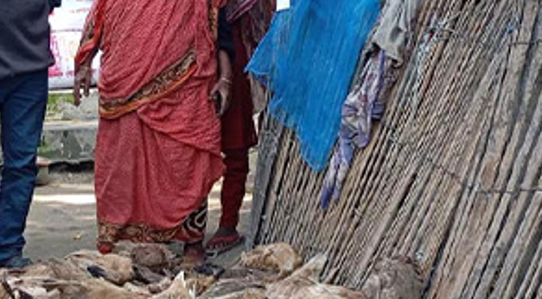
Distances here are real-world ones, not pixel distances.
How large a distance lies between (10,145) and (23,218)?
37cm

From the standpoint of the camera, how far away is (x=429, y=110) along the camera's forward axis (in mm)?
3941

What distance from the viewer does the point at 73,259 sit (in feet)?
14.6

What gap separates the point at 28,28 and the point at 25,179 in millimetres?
707

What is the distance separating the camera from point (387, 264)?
3.72 meters

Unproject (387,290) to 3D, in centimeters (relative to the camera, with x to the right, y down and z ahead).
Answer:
(39, 48, 357)

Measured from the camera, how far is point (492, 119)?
3496mm

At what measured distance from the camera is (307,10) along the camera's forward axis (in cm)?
465

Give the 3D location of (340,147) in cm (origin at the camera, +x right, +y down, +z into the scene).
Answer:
(29, -1, 443)

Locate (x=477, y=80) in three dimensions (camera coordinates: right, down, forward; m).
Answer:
(0.72, -0.25, 3.72)

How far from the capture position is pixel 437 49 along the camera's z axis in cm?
398

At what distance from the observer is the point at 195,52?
488cm

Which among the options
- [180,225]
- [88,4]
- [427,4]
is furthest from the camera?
[88,4]

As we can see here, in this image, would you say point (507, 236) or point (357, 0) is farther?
point (357, 0)

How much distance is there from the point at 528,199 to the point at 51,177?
15.2ft

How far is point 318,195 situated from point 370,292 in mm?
1083

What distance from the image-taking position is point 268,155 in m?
5.18

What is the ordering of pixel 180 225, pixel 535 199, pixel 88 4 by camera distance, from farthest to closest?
pixel 88 4 → pixel 180 225 → pixel 535 199

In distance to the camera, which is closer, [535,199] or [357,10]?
[535,199]

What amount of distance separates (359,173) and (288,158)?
74 centimetres

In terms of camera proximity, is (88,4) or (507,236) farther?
(88,4)

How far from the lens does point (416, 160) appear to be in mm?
3946

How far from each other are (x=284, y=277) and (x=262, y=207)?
816 mm
